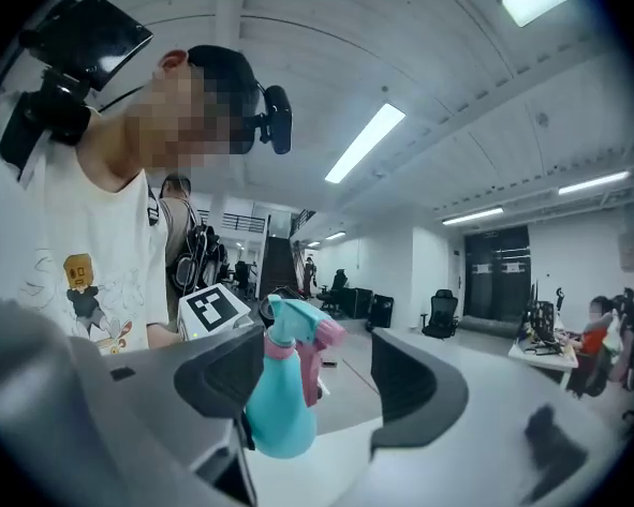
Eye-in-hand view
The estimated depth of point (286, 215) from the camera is 5.38 metres.
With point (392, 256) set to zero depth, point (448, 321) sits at -1.16 metres.
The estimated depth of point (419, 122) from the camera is 1.33 metres.
